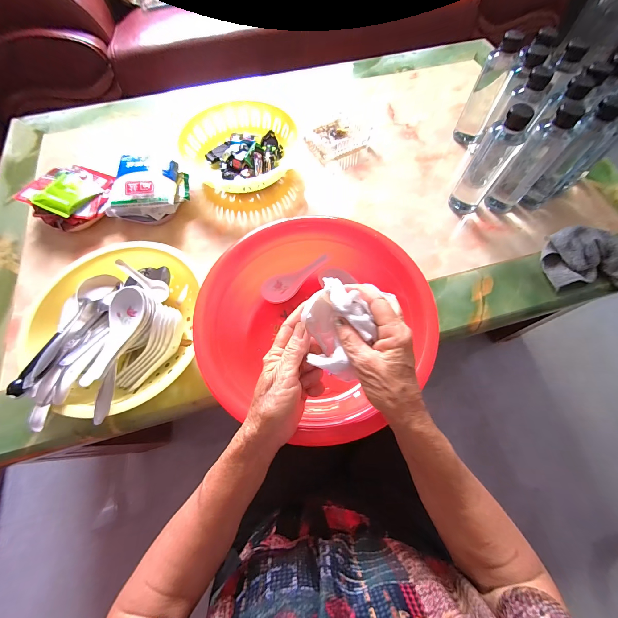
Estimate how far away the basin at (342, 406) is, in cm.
39.7
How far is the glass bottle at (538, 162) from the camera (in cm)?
46.1
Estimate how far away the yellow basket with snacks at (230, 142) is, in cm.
57.0
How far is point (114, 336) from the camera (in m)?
0.368
